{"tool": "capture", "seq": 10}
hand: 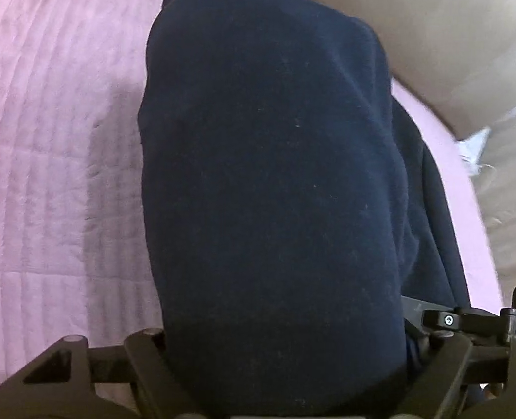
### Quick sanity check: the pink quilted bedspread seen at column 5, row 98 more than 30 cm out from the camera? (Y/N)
N

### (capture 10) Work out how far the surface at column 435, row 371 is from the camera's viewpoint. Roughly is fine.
Approx. 7 cm

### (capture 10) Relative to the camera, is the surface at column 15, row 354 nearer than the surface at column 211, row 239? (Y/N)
N

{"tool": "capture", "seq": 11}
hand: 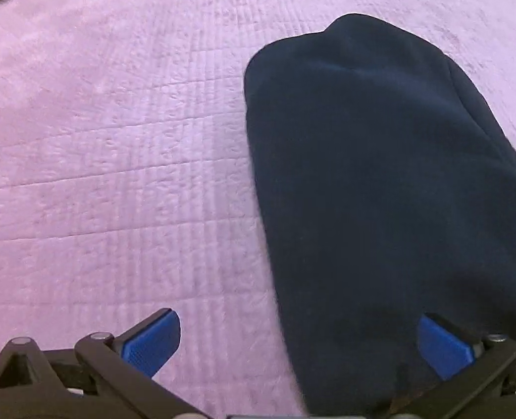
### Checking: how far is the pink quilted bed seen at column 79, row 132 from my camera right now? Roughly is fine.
Approx. 39 cm

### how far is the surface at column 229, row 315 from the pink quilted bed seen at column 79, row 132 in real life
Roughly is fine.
Approx. 28 cm

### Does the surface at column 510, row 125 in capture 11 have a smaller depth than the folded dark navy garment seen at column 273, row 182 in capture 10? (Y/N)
N

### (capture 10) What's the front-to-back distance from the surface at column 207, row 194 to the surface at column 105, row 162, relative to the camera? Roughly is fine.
Approx. 10 cm

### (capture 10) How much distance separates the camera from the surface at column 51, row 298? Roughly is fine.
Approx. 15 cm

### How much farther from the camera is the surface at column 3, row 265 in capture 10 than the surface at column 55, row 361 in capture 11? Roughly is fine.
6 cm

